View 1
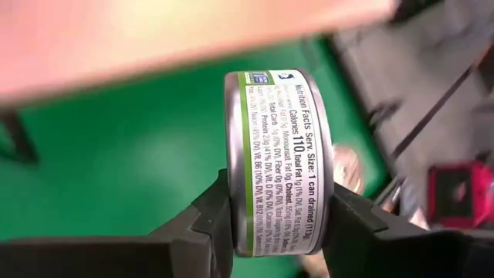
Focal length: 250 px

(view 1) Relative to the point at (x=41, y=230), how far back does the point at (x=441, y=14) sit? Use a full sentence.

From the viewpoint, the point at (x=441, y=14) is farther than the point at (x=41, y=230) by approximately 257.2 cm.

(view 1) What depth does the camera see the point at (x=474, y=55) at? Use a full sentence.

The camera is separated from the point at (x=474, y=55) by 299.2 cm.

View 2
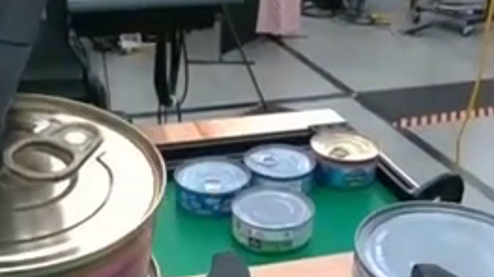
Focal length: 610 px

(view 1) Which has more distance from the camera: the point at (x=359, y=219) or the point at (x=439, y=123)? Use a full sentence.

Ranking the point at (x=439, y=123) and the point at (x=359, y=219) by depth, the farther comes out as the point at (x=439, y=123).

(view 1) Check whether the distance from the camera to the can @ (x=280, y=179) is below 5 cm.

no

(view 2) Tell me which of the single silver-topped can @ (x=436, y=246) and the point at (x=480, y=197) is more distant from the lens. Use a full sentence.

Between the single silver-topped can @ (x=436, y=246) and the point at (x=480, y=197), the one lying at greater depth is the point at (x=480, y=197).

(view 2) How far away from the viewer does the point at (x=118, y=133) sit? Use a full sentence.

The point at (x=118, y=133) has a depth from the camera of 19.2 cm.

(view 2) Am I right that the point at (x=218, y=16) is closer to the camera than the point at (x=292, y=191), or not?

no

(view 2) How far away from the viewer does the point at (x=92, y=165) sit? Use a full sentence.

Looking through the camera, the point at (x=92, y=165) is about 17.8 cm away.

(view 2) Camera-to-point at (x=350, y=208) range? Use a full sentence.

The image puts the point at (x=350, y=208) at a depth of 70.3 cm.

